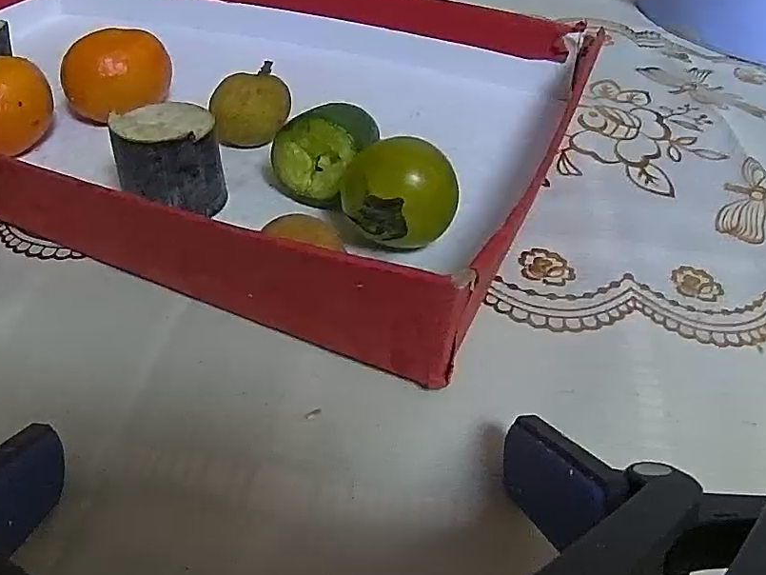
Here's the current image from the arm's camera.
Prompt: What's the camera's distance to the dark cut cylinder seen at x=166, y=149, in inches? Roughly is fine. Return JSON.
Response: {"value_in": 8}

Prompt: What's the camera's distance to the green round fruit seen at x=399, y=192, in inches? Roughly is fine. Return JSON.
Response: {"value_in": 8}

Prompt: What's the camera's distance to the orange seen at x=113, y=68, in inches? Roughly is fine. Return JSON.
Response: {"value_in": 11}

